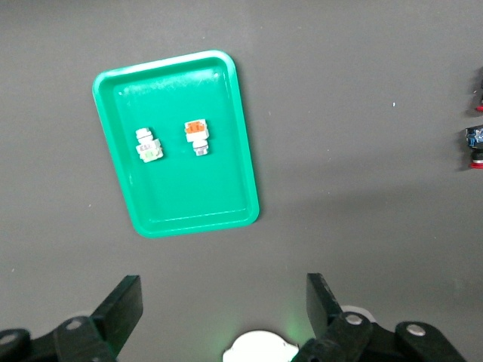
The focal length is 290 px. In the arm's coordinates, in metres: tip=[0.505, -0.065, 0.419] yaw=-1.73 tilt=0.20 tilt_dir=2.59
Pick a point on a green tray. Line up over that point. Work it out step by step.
Green tray: pixel (218, 167)
Spot straight below the gripper: (254, 157)
Gap right in the picture ≈ -0.073 m
Gap up in the picture ≈ -0.018 m
Picture right, in the arm's axes = (cos(yaw), sin(yaw)) = (cos(-1.73), sin(-1.73)) = (-0.159, -0.987)
Picture up, in the arm's axes = (-sin(yaw), cos(yaw)) = (0.987, -0.159)
Move = gap right × picture right + gap up × picture up = -0.073 × (-0.159, -0.987) + (-0.018) × (0.987, -0.159) = (-0.006, 0.075) m
Goal = tip + move = (0.505, -0.065) + (-0.006, 0.075) = (0.499, 0.010) m
Distance to move = √((-0.006)² + 0.075²) = 0.075 m
Lined up to begin with (within 0.02 m)? 0.075 ≥ 0.02, so no
